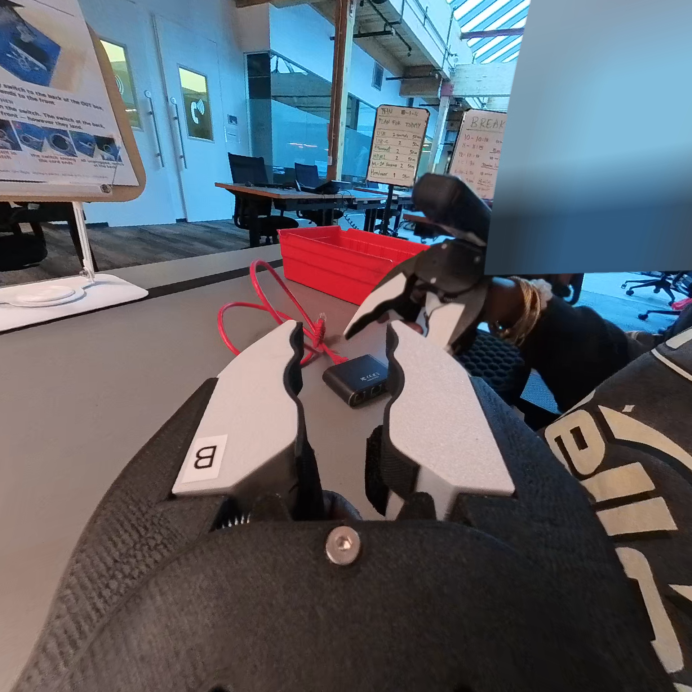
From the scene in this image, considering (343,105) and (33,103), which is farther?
(343,105)

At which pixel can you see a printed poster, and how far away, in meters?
[56,112], 0.384 meters

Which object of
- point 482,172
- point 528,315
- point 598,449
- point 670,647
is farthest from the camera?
point 482,172

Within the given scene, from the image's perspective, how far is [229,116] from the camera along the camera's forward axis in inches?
185.23

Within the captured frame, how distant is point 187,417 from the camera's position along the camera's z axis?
0.259 feet

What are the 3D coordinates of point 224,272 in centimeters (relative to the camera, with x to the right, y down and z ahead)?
(-27.1, -16.5, 65.0)

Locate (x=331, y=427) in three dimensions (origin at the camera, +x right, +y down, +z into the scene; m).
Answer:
(-0.015, 0.079, 0.282)

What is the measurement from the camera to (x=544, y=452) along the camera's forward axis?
0.069 metres

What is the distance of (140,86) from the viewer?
11.949 ft

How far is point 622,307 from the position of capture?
3120 mm

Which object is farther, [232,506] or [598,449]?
[598,449]

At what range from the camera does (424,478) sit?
6.5 centimetres

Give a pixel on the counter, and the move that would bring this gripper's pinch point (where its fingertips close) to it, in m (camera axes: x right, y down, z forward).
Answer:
(93, 374), offset (-0.268, 0.040, 0.166)

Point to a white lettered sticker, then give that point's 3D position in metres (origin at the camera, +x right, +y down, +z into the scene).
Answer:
[204,457], at (-0.033, 0.026, 0.068)

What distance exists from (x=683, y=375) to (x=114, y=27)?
5.540 meters

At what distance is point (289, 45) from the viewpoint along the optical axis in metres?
4.494

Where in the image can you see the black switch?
[355, 378]

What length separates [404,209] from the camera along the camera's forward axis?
3573mm

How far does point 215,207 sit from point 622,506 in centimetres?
591.0

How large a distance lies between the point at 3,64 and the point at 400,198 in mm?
3688

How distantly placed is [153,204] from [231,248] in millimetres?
1729
